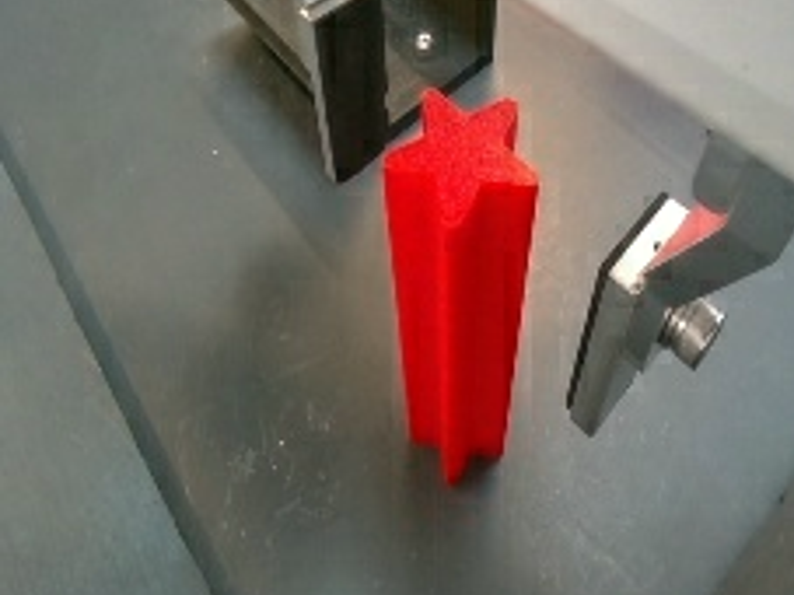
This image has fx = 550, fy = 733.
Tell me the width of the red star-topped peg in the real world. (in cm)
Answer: About 3.3 centimeters.
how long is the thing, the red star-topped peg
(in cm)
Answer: Probably 9.9 centimeters.
